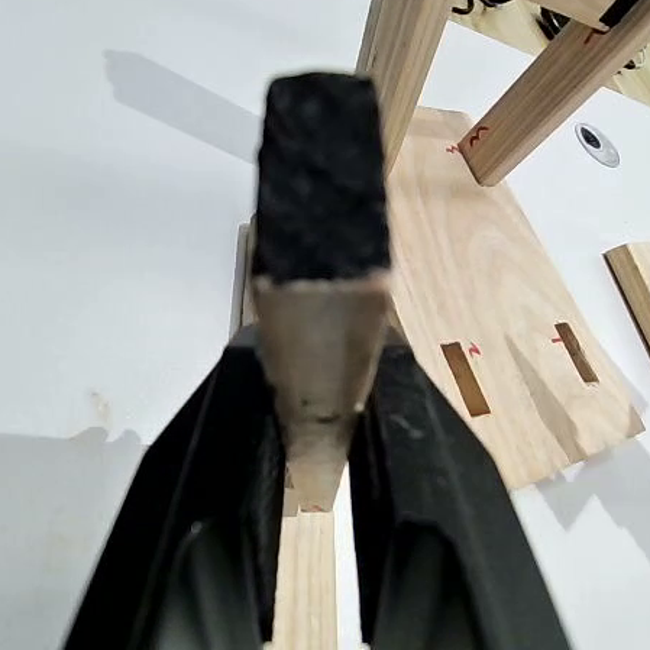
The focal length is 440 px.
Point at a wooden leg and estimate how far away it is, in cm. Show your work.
Location: (584, 57)
Edge pixels: (566, 26), (611, 73)
Span in pixels = √((611 − 566)² + (73 − 26)²) = 65 px
Real span ≈ 3.6 cm
Depth = focal length × real span / span in pixels = 440 × 3.6 / 65 = 24.4 cm
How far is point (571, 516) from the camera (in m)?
0.23
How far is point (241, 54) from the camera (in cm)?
28.7
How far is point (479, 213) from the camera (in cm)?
27.3
